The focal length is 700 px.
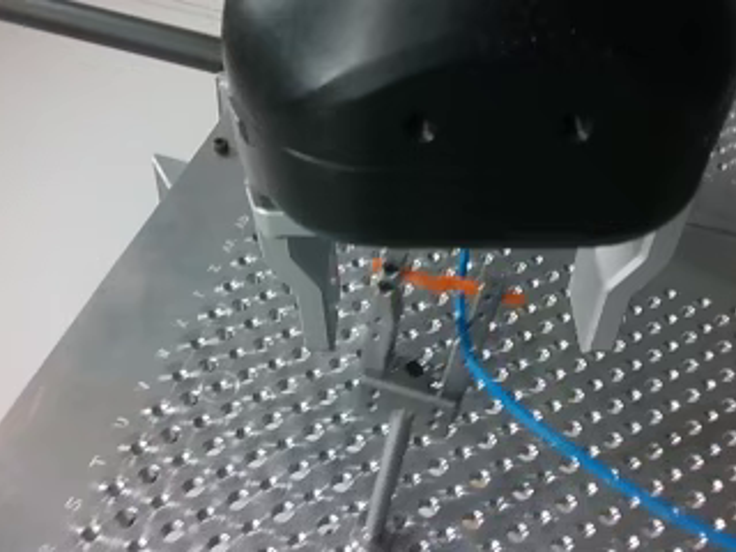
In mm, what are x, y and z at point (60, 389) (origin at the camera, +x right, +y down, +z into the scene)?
(-141, 53, 330)

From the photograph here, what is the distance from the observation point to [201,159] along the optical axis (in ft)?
1.462

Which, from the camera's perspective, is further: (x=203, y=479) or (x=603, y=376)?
(x=603, y=376)

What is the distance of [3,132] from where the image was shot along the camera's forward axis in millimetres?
500

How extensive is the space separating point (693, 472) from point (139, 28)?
0.526 metres

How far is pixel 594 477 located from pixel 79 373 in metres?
0.247

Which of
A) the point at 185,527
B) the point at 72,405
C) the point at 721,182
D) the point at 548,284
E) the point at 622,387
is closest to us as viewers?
the point at 185,527

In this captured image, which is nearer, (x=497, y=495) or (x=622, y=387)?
(x=497, y=495)

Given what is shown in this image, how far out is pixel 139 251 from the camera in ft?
1.281

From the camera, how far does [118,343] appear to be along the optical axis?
1.147ft

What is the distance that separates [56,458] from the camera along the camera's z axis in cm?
30.8

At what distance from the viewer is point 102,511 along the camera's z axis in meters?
0.295

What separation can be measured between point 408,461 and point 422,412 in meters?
0.126

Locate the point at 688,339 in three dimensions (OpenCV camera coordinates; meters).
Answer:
(0.182, 0.036, 0.387)

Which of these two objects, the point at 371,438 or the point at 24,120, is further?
the point at 24,120

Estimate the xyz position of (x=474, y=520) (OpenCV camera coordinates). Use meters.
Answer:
(0.047, 0.108, 0.304)

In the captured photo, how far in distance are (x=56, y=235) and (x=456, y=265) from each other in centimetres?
24.1

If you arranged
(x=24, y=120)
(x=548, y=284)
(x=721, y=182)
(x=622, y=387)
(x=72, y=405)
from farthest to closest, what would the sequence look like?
(x=24, y=120) > (x=721, y=182) > (x=548, y=284) > (x=622, y=387) > (x=72, y=405)

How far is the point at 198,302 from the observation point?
0.371 meters

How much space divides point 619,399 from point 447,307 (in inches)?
4.02

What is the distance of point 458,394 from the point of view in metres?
0.200

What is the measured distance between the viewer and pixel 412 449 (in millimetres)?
323

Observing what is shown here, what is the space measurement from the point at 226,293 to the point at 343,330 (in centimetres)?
6.6
